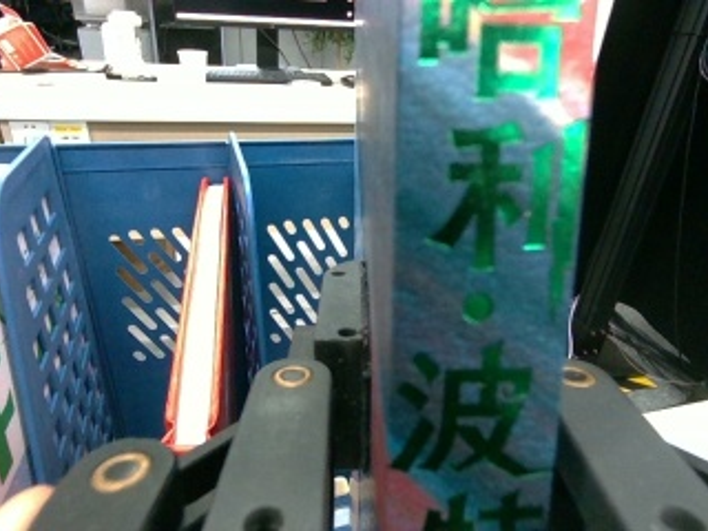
Input: Who's closer to the camera, the thin red-edged book at (200, 308) or the point at (206, 151)?
(A) the thin red-edged book at (200, 308)
(B) the point at (206, 151)
Output: (A) the thin red-edged book at (200, 308)
Input: Tell me the distance between the camera and the point at (82, 116).
(A) 298.9 cm
(B) 75.9 cm
(C) 119.8 cm
(D) 189.3 cm
Output: (C) 119.8 cm
Input: how far away is the point at (580, 390) from the camera in this shot
(A) 14.6 cm
(B) 7.0 cm
Output: (B) 7.0 cm
Input: Measure the point at (671, 149) to the thin red-edged book at (200, 308), straight line.
(A) 271.0 cm
(B) 529.0 cm
(C) 138.9 cm
Output: (C) 138.9 cm
